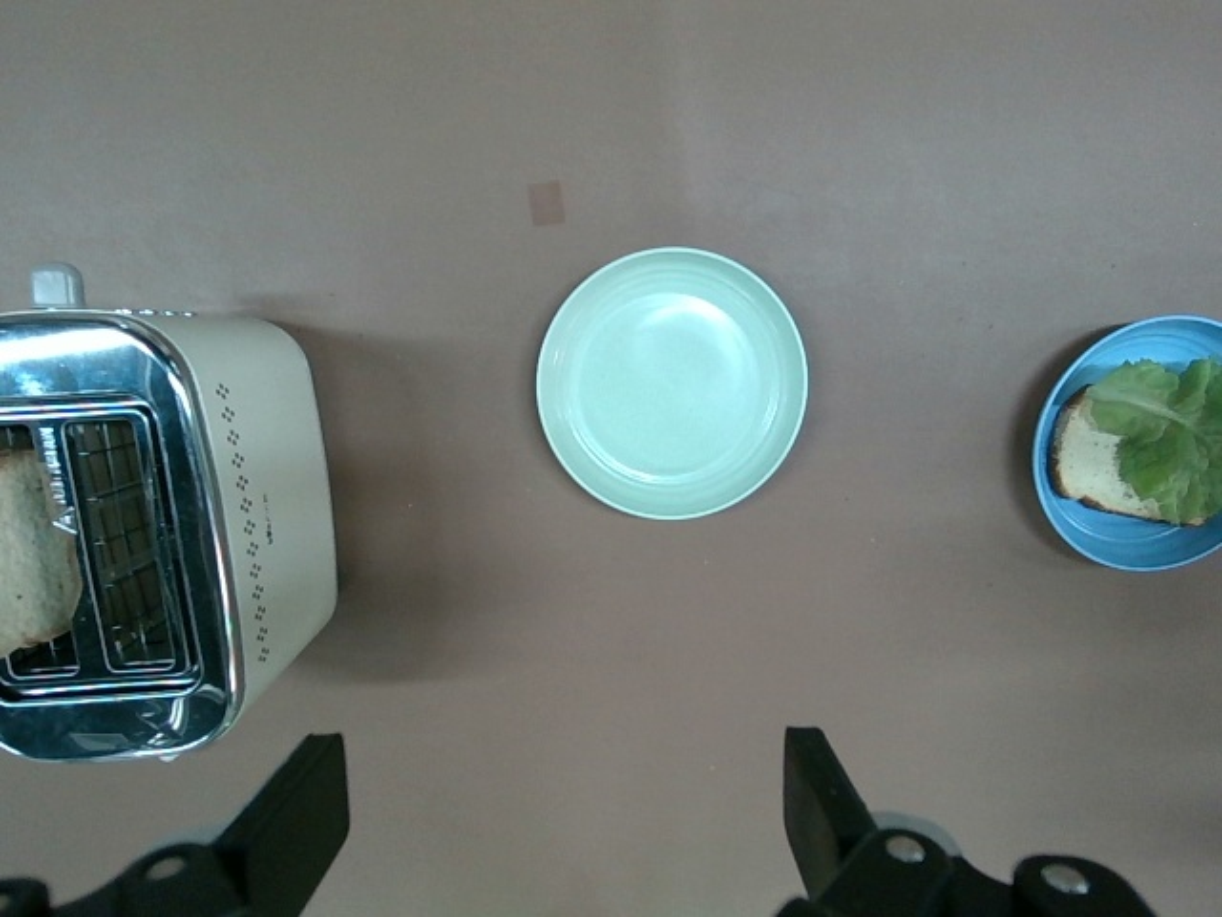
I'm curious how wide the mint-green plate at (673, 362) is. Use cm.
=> 20.0
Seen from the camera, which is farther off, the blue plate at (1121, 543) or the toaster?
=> blue plate
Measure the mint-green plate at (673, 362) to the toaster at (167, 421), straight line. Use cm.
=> 33.1
